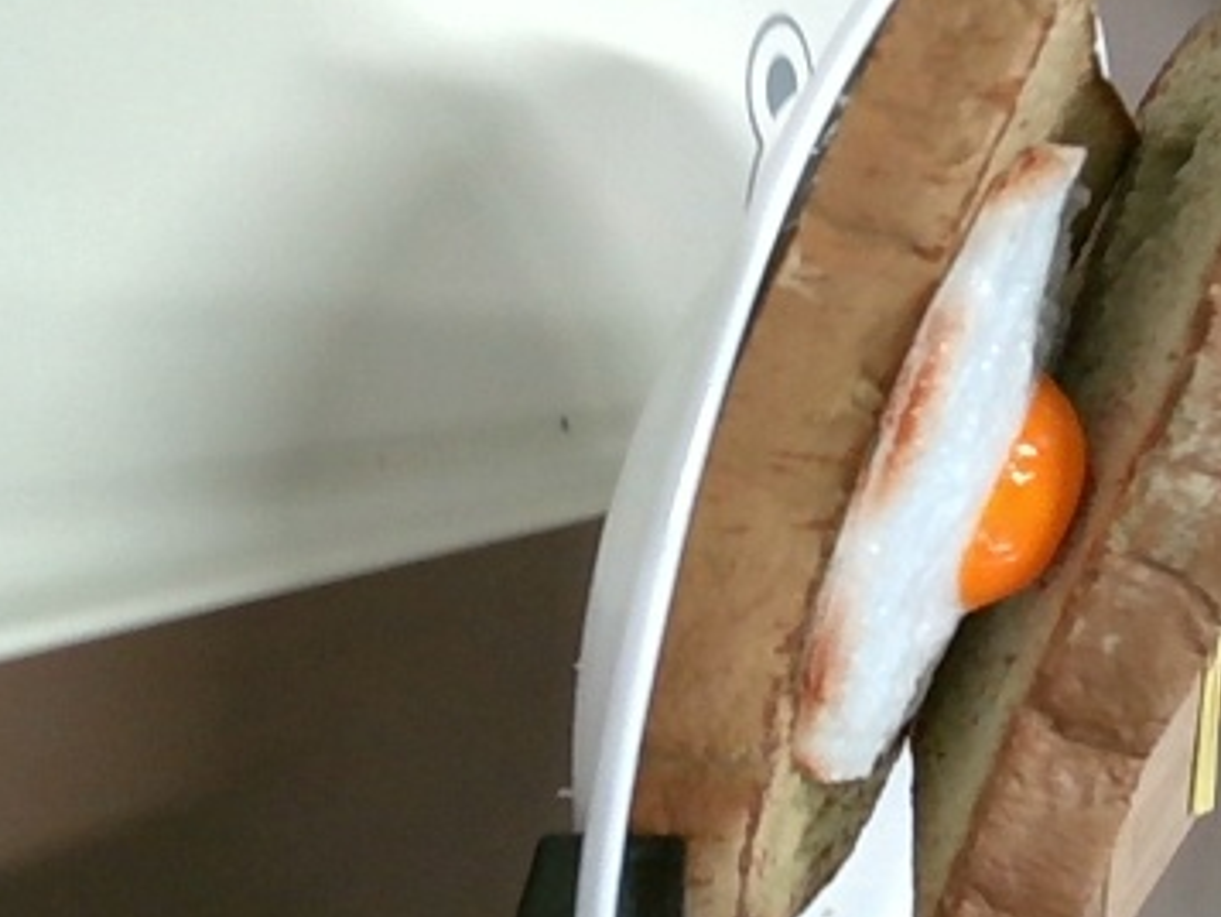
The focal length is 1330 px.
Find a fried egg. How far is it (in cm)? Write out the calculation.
Pixel: (973, 480)
Endpoints: (866, 774), (1077, 184)
Size in the image = sqrt((1077 - 866)**2 + (774 - 184)**2) = 627 px
Physical size ~ 7.9 cm
Distance = focal length * physical size / size in the image = 1330 * 7.9 / 627 = 16.8 cm
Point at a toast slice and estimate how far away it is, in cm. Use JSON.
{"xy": [979, 70], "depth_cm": 13.6}
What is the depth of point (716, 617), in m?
0.14
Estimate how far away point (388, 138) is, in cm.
21.4
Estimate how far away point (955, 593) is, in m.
0.17
